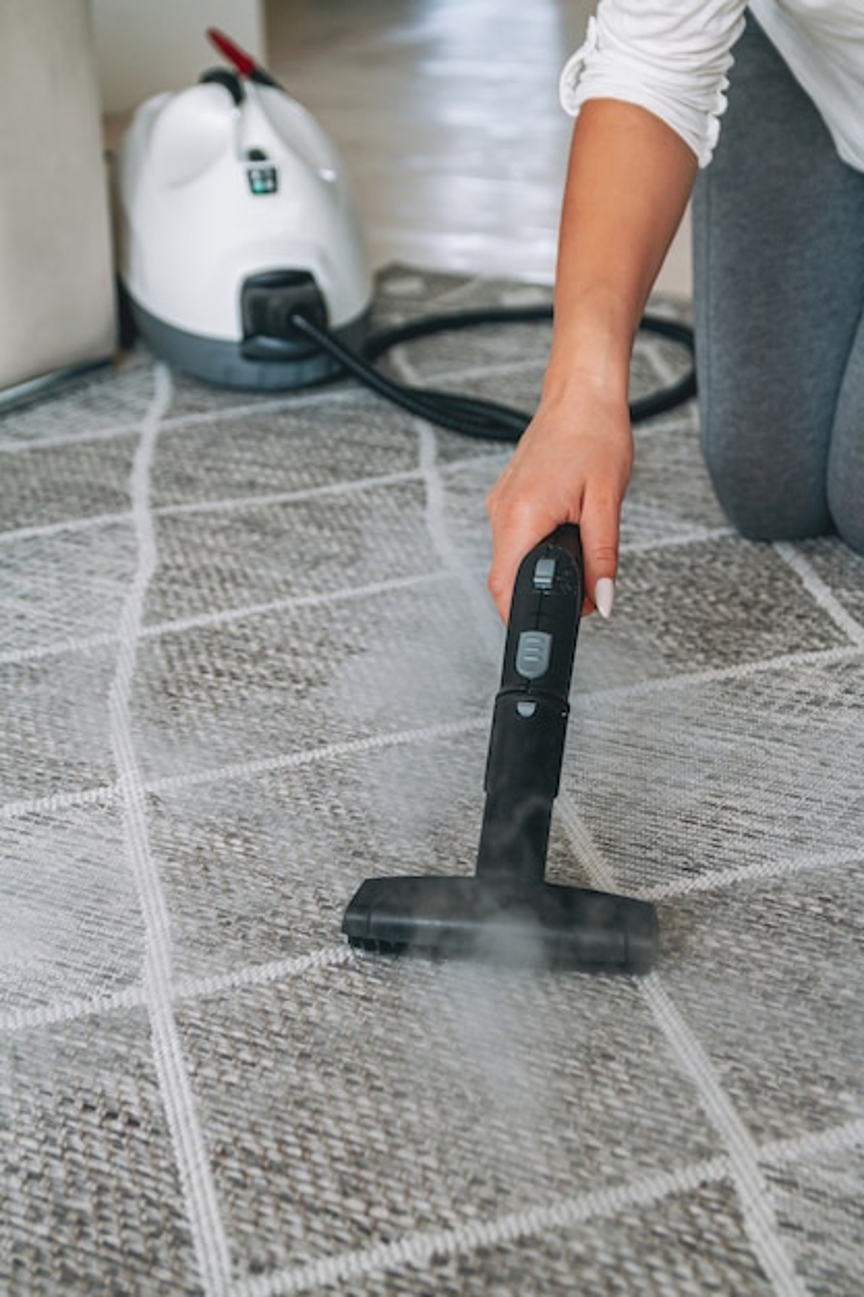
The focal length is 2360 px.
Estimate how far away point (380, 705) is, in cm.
205.0
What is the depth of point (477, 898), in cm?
166.6
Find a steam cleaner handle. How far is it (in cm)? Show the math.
Pixel: (531, 707)
Edge pixels: (506, 873), (560, 529)
Size in pixels = √((560 − 506)² + (873 − 529)²) = 348 px
True size ≈ 24.3 cm
Distance = focal length × true size ÷ size in pixels = 2360 × 24.3 ÷ 348 = 164.8 cm
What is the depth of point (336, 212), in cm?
271.1
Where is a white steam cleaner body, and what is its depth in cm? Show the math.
Pixel: (237, 235)
Edge pixels: (195, 85), (282, 388)
Size in pixels = √((282 − 195)² + (388 − 85)²) = 315 px
True size ≈ 35.8 cm
Distance = focal length × true size ÷ size in pixels = 2360 × 35.8 ÷ 315 = 268.2 cm
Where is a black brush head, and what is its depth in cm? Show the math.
Pixel: (504, 923)
Edge pixels: (347, 910), (657, 935)
Size in pixels = √((657 − 347)² + (935 − 910)²) = 311 px
True size ≈ 22.1 cm
Distance = focal length × true size ÷ size in pixels = 2360 × 22.1 ÷ 311 = 167.7 cm
